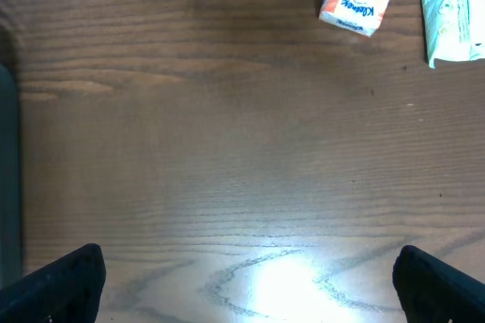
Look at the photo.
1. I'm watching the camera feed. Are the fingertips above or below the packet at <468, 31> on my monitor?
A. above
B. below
B. below
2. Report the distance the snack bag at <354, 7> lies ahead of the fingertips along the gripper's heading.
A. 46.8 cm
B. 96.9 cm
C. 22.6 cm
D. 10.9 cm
C. 22.6 cm
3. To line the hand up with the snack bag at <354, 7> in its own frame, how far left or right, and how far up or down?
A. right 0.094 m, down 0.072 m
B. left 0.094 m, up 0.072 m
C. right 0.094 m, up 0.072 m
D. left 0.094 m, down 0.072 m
C. right 0.094 m, up 0.072 m
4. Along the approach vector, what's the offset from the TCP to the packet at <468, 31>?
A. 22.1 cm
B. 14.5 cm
A. 22.1 cm
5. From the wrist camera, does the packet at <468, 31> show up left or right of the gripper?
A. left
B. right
B. right
